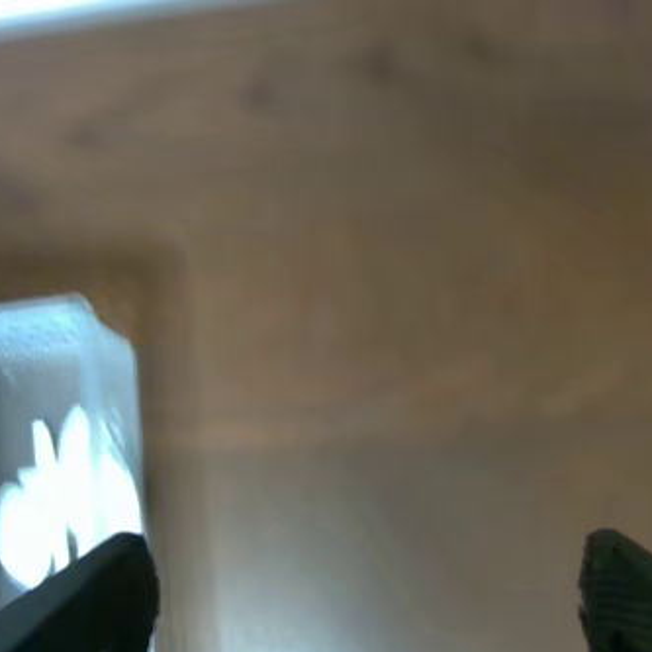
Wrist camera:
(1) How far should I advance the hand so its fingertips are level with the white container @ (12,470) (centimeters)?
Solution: Approximately 28.6 centimeters.
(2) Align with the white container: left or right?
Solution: My answer: left.
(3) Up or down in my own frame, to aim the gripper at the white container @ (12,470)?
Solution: Go down.
